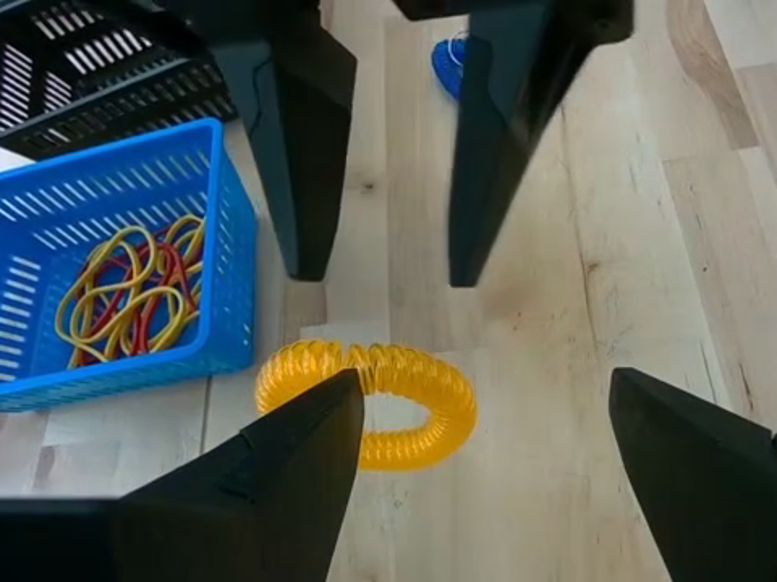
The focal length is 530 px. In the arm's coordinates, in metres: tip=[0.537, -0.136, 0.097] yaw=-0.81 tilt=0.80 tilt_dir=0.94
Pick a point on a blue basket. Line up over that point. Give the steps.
Blue basket: pixel (13, 227)
Spot straight below the gripper: (520, 457)
Gap right in the image ≈ -0.250 m
Gap up in the image ≈ 0.118 m
Image right, in the arm's axes = (cos(yaw), sin(yaw)) = (cos(-0.81), sin(-0.81)) = (0.689, -0.724)
Image up, in the arm's axes = (-sin(yaw), cos(yaw)) = (0.724, 0.689)
Move = gap right · image right + gap up · image up = -0.250 · (0.689, -0.724) + 0.118 · (0.724, 0.689) = (-0.087, 0.262) m
Target = tip + move = (0.537, -0.136) + (-0.087, 0.262) = (0.450, 0.126) m
Length of the move = √((-0.087)² + 0.262²) = 0.276 m
Already lined up (within 0.02 m)? 0.276 ≥ 0.02, so no
